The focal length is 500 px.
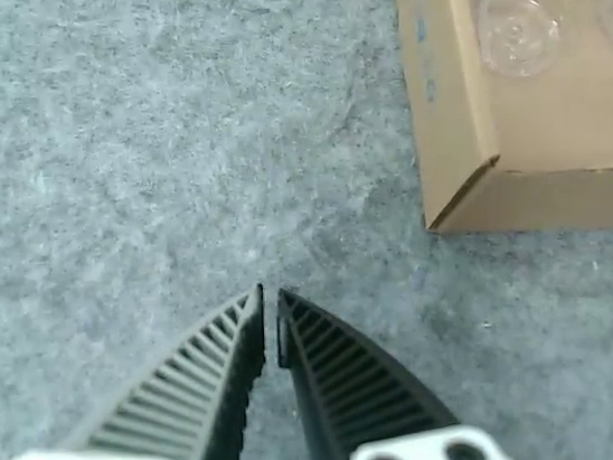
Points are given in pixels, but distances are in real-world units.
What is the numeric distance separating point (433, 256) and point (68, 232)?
114 millimetres

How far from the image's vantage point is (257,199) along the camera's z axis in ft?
0.532

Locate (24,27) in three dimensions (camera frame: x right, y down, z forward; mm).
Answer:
(-99, -71, 181)

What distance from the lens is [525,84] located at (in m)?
0.171

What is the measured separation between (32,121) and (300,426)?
13.0 cm

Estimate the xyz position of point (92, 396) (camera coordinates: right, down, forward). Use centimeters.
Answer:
(-6.1, 4.7, 14.6)

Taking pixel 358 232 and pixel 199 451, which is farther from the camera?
pixel 358 232

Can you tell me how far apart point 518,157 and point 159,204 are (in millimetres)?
117

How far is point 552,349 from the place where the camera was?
0.489 feet

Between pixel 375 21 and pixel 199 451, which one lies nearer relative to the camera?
pixel 199 451

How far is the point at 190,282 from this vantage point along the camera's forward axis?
0.155 meters

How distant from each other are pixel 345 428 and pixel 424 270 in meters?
0.079

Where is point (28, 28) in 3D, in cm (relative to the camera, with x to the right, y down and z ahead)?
(-9.8, -7.1, 18.1)

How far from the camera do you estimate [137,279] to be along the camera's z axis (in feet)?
0.511

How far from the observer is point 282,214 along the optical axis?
161 millimetres

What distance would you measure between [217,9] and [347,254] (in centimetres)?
10.2

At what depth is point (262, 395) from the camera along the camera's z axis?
143 mm

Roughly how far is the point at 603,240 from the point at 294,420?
0.110 meters

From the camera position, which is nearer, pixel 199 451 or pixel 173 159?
pixel 199 451

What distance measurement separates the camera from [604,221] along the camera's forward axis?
0.154m

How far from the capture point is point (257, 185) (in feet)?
0.537
